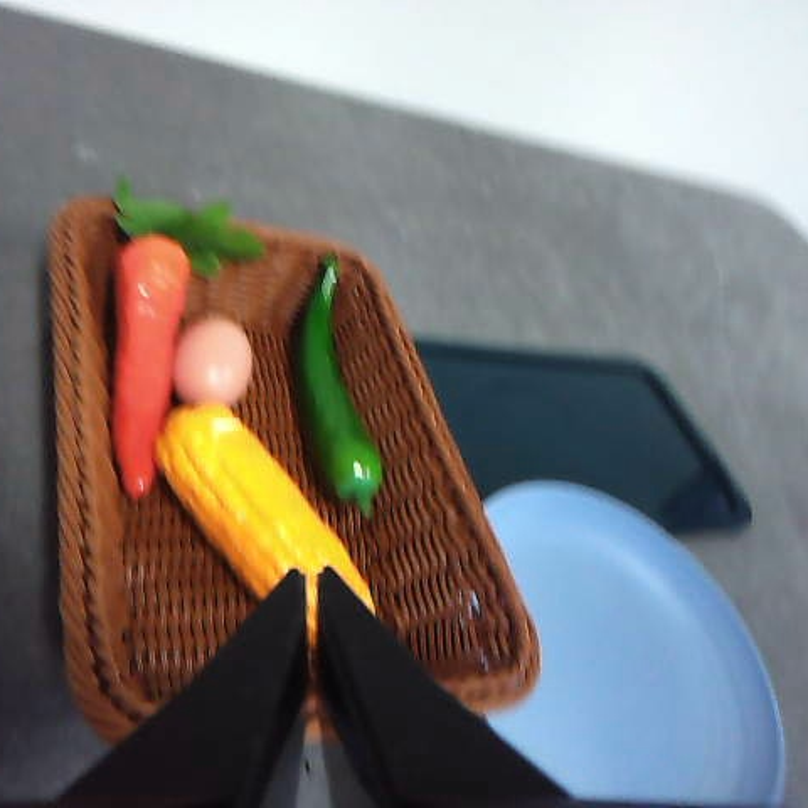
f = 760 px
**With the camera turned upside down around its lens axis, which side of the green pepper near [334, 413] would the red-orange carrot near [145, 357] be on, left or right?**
Right

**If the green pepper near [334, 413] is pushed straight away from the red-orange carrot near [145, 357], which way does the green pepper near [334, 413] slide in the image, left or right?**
Right

